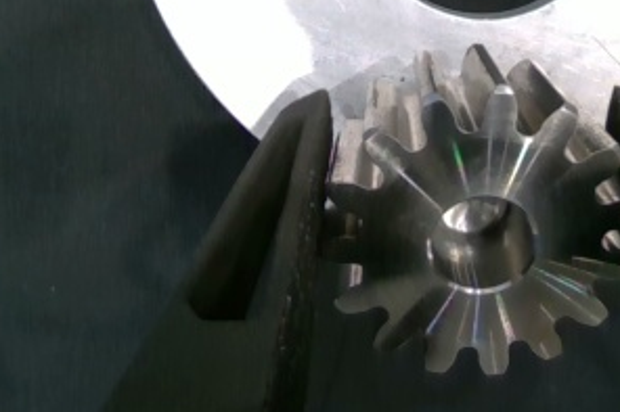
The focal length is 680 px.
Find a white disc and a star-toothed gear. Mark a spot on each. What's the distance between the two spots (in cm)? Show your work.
White disc: pixel (285, 9), depth ≈ 13.3 cm
Star-toothed gear: pixel (482, 201), depth ≈ 10.7 cm
Gap in the image plane ≈ 5.0 cm
Depth gap = 13.3 − 10.7 = 2.6 cm
Distance = √(gap in the image plane² + depth gap²) = √(5.0² + 2.6²) = 5.6 cm
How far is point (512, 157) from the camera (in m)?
0.099
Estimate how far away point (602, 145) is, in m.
0.103
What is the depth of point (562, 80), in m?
0.138
